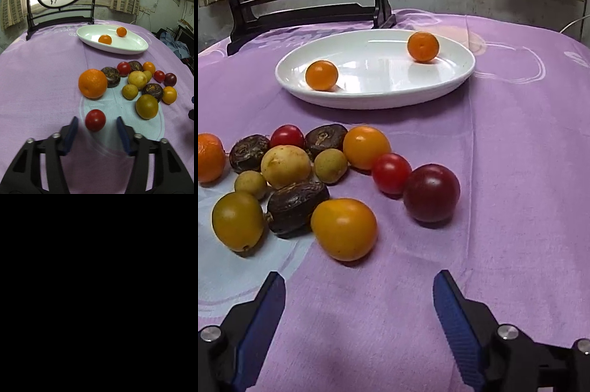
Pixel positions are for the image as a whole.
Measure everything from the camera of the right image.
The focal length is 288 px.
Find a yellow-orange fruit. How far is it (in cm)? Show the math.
Location: (344, 229)
Endpoints: (327, 201), (364, 256)
Size in pixels = √((364 - 327)² + (256 - 201)²) = 66 px
Real size ≈ 4.0 cm
Distance = focal length × real size / size in pixels = 288 × 4.0 / 66 = 17.5 cm
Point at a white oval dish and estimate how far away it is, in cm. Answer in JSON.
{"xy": [374, 101], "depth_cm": 25.7}
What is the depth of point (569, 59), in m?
0.346
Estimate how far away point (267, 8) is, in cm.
108.1
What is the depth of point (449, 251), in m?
0.175
